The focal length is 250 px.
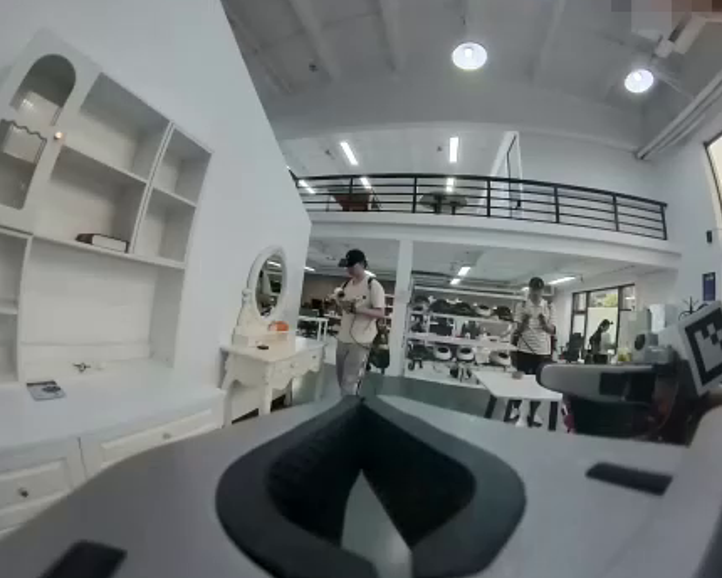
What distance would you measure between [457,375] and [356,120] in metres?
5.52

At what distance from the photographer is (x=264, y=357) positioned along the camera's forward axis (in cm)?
164.8

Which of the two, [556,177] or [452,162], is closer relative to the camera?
[556,177]

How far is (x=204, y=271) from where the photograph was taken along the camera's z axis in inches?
57.76

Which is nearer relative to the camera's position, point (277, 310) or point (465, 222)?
point (277, 310)

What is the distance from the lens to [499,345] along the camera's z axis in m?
4.04

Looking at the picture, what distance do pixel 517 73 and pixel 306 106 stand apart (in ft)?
15.14

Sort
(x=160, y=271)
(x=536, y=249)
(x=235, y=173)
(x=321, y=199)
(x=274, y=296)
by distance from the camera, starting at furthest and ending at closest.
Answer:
(x=321, y=199) → (x=536, y=249) → (x=274, y=296) → (x=235, y=173) → (x=160, y=271)

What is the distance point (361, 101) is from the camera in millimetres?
4667

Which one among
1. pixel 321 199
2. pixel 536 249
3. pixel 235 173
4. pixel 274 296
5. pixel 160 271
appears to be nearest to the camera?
pixel 160 271

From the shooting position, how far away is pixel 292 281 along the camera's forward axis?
2605 mm

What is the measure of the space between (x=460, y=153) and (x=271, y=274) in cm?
572.3

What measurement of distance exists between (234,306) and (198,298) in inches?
14.19

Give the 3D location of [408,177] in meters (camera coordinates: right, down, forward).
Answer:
(0.945, -2.205, 4.681)

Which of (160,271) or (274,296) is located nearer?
(160,271)

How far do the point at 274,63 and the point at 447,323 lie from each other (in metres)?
6.25

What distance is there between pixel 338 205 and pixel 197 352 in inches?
169.50

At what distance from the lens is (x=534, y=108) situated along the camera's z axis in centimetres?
380.5

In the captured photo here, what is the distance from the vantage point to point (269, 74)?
14.062ft

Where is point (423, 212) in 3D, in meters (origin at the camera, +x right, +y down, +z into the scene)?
(1.164, -1.410, 4.473)

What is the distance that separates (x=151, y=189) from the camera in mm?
849

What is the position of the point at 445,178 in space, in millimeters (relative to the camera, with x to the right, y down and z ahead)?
(1655, -2140, 4540)

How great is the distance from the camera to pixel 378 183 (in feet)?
15.95
